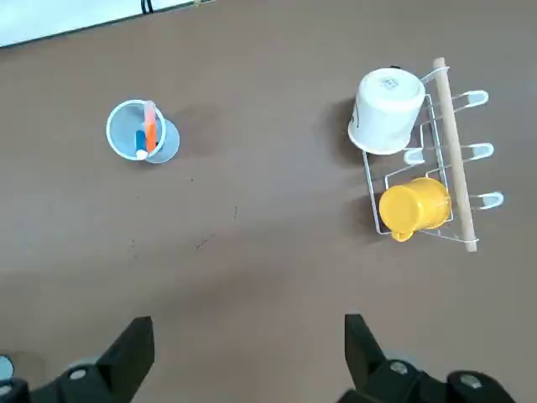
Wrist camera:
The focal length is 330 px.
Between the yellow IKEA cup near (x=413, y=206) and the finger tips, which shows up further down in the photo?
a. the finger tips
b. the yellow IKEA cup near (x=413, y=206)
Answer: a
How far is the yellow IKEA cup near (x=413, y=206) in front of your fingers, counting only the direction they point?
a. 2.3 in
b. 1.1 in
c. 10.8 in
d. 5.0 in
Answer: c
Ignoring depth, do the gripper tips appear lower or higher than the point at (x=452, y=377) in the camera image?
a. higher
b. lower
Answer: a
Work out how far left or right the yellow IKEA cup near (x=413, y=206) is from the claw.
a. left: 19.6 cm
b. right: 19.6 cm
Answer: b
